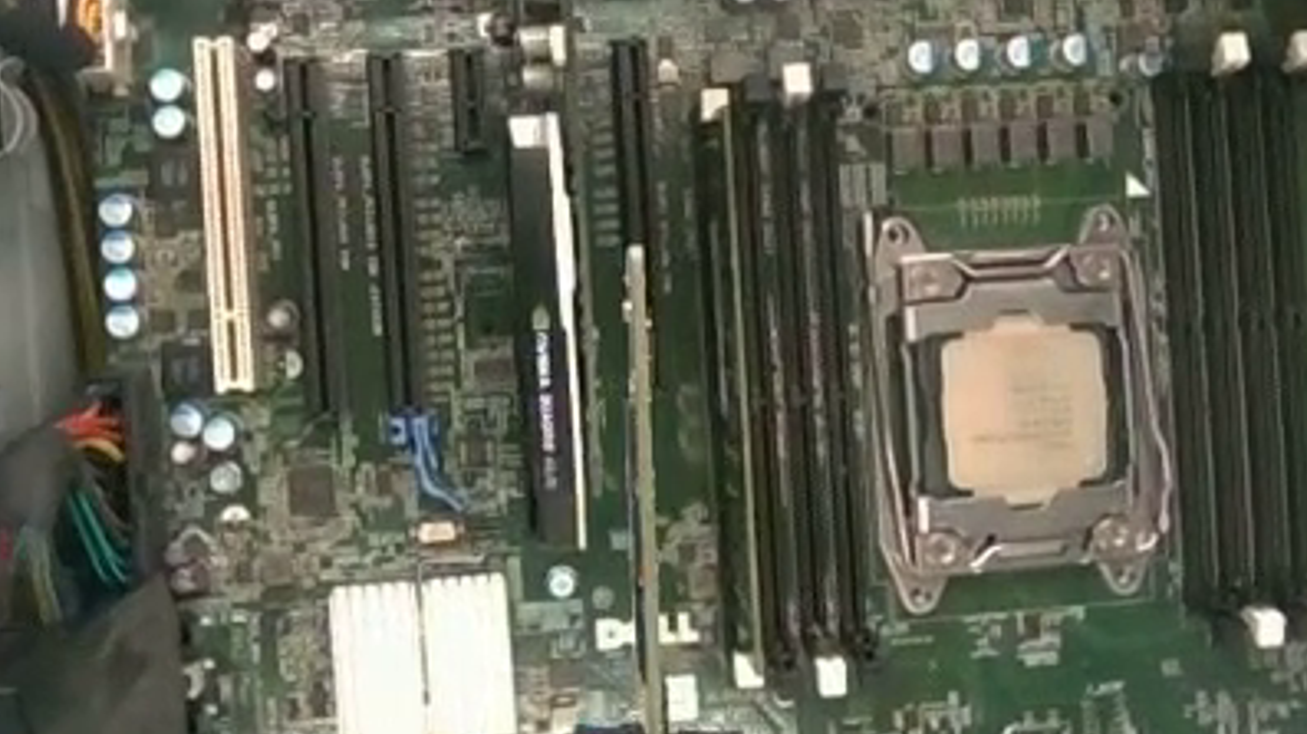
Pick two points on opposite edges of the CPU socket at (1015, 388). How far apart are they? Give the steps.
True size: about 8.2 cm
Endpoints: (1005, 252), (1029, 567)
Size in pixels = sqrt((1029 - 1005)^2 + (567 - 252)^2) = 316 px
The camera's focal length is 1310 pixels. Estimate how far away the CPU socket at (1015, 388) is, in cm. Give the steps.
Distance = focal length * true size / size in pixels = 1310 * 8.2 / 316 = 34.0 cm
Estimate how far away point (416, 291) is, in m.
0.326
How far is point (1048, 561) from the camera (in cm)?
33.8
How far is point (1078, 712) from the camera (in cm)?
34.3
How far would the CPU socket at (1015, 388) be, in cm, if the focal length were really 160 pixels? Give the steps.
Distance = focal length * true size / size in pixels = 160 * 8.2 / 316 = 4.2 cm
